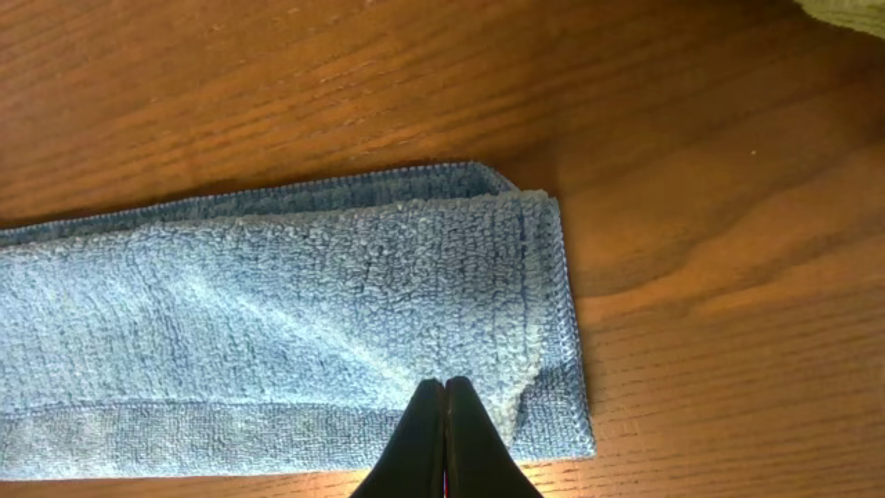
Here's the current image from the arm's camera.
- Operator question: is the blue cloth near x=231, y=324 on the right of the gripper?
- nope
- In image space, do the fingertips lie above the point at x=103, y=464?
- yep
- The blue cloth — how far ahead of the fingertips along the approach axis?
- ~61 mm
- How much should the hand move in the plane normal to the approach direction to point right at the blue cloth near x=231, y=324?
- left: 74 mm, down: 20 mm
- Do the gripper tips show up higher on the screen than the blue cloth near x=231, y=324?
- nope
